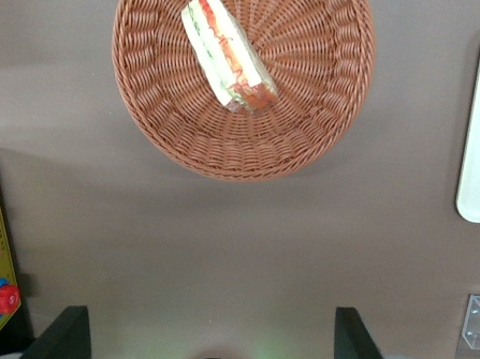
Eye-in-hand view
Relative to the gripper, the basket at (309, 133) is on the right.
The fingertips would draw level with the basket at (309, 133) after a forward move of 364 mm.
Counting only the direction the gripper points, the sandwich at (228, 51) is ahead of the jaw tips by 283 mm.
According to the wrist camera, the basket at (309, 133) sits relative to the claw's center line at 51 mm up.
